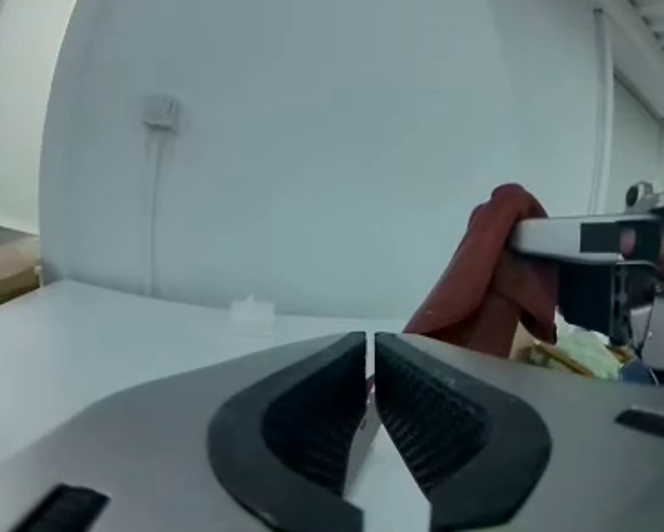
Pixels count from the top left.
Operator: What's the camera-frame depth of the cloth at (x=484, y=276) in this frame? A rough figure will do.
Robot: 17 centimetres.
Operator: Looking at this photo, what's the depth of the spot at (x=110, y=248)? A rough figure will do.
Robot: 69 centimetres.
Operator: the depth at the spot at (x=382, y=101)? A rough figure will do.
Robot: 69 centimetres.
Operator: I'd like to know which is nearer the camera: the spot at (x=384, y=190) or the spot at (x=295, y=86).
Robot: The spot at (x=295, y=86).
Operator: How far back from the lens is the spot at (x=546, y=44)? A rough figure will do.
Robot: 72 centimetres.
